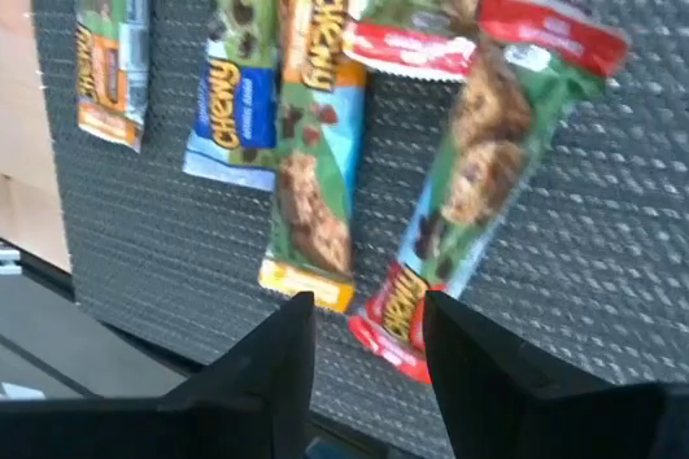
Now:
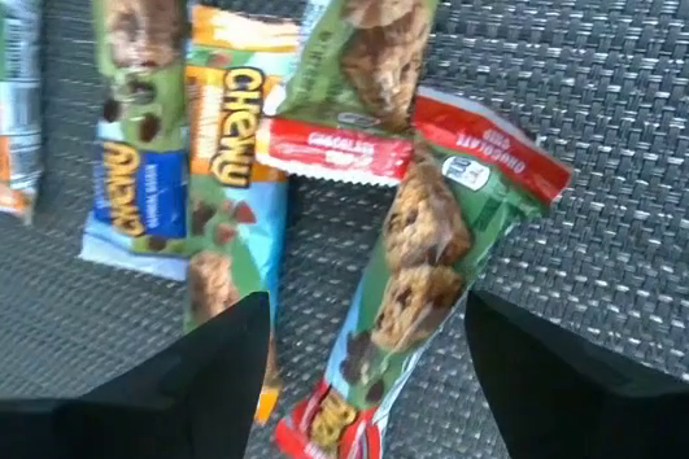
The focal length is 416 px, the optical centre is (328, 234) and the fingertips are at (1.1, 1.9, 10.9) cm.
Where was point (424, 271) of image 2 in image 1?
[490, 149]
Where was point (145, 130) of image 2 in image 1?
[245, 47]
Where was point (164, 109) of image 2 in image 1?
[260, 28]
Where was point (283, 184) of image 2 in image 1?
[361, 91]
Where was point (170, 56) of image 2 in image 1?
out of view
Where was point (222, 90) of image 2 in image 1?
[312, 5]
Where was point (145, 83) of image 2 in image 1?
[245, 5]
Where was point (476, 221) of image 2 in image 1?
[538, 97]
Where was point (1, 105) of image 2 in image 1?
[121, 45]
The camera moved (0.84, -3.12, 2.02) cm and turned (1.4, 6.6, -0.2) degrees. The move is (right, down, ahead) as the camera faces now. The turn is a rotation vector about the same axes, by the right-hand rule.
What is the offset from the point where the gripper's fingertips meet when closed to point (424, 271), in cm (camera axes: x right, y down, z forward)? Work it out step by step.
Same point in image 1: (490, 149)
Lens distortion: small
Corrected for the turn = (490, 149) rotated by (-1.4, -6.6, 0.2) degrees = (437, 163)
Parallax in y = 163 − 271 = -108 px
Pixels from centre = 163 − 234 = -71 px
Depth = (focal length × move down − pixels from centre × move ahead) ÷ parallax = (416 × (-3.12) − (-71) × 2.02) ÷ (-108) = (-1297.92 − (-143.42)) ÷ (-108) = -1154.5 ÷ (-108) = 10.7 cm
Right of the camera = (x − centre x) × depth ÷ focal length = (424 − 328) × 10.7 ÷ 416 = 2.5 cm
Down from the camera = (y − centre y) × depth ÷ focal length = (271 − 234) × 10.7 ÷ 416 = 1.0 cm
From the fingertips = (right, down, depth) − fingertips = (2.5, 1.0, 10.7) − (1.1, 1.9, 10.9) = (1.4, -0.9, -0.2) cm
Is that point where the fingertips would close? yes
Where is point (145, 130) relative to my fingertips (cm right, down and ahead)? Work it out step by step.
Same point in image 1: (245, 47)
Lens distortion: small
Corrected for the turn = (245, 47) rotated by (-1.4, -6.6, 0.2) degrees = (196, 53)
Parallax in y = 53 − 130 = -77 px
Pixels from centre = 53 − 234 = -181 px
Depth = (focal length × move down − pixels from centre × move ahead) ÷ parallax = (416 × (-3.12) − (-181) × 2.02) ÷ (-77) = (-1297.92 − (-365.62)) ÷ (-77) = -932.3 ÷ (-77) = 12.1 cm
Right of the camera = (x − centre x) × depth ÷ focal length = (145 − 328) × 12.1 ÷ 416 = -5.3 cm
Down from the camera = (y − centre y) × depth ÷ focal length = (130 − 234) × 12.1 ÷ 416 = -3.0 cm
From the fingertips = (right, down, depth) − fingertips = (-5.3, -3.0, 12.1) − (1.1, 1.9, 10.9) = (-6.4, -4.9, 1.2) cm
Is that point where the fingertips would close? no
